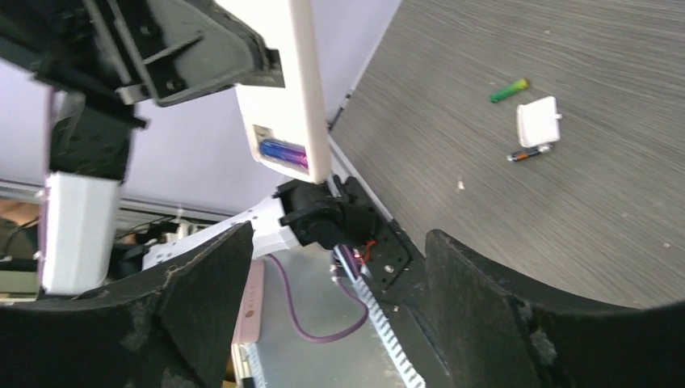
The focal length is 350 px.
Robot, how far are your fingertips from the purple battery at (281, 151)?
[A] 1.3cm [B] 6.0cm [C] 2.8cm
[B]
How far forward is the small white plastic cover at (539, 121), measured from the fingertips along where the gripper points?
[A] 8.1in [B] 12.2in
[A]
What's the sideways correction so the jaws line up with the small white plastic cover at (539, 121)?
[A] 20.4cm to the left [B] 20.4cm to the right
[B]
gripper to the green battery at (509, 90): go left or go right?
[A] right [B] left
[A]
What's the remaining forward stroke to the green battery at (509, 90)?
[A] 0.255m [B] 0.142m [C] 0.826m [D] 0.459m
[A]
